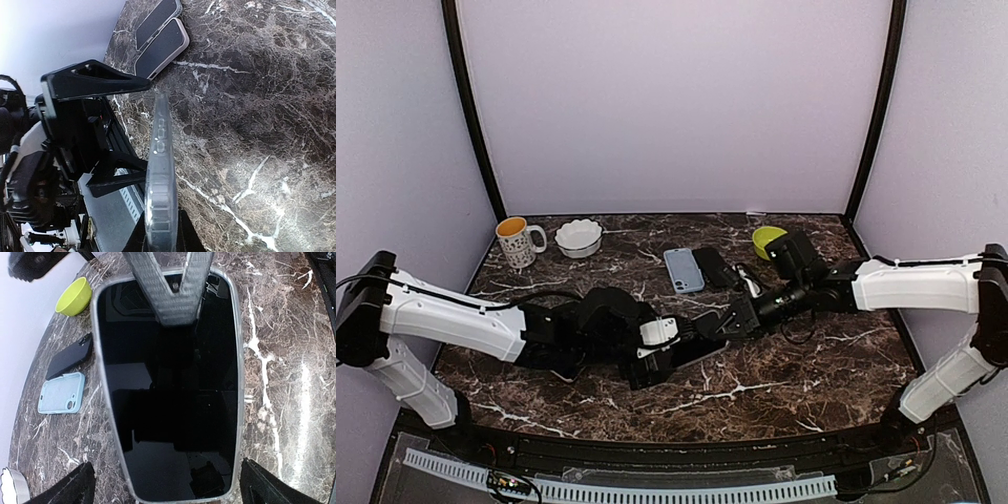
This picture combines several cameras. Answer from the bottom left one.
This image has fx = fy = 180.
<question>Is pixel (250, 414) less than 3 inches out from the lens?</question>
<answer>nope</answer>
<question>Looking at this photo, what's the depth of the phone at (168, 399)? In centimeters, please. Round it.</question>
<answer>9 centimeters</answer>
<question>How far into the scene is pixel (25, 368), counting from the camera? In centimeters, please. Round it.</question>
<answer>47 centimeters</answer>
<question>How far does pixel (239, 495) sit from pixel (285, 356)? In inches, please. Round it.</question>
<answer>6 inches</answer>
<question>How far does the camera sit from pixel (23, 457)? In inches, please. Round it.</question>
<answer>13 inches</answer>
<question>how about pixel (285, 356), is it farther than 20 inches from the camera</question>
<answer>nope</answer>
